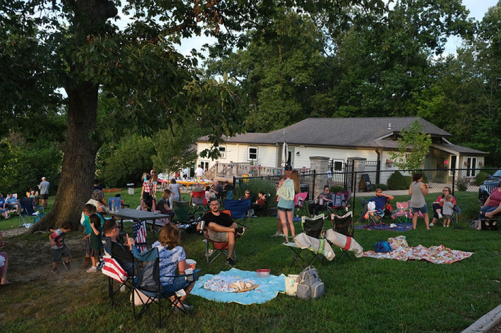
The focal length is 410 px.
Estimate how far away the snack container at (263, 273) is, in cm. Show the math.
Endpoints: (255, 272), (270, 272)
Actual size ≈ 24.3 cm
Apparent size = 270 - 255 = 15 px
Distance from the camera = focal length × actual size / apparent size = 410 × 24.3 / 15 = 664.2 cm
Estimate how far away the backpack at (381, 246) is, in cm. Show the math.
Endpoints: (373, 247), (391, 247)
Actual size ≈ 37.8 cm
Apparent size = 391 - 373 = 18 px
Distance from the camera = focal length × actual size / apparent size = 410 × 37.8 / 18 = 861.0 cm
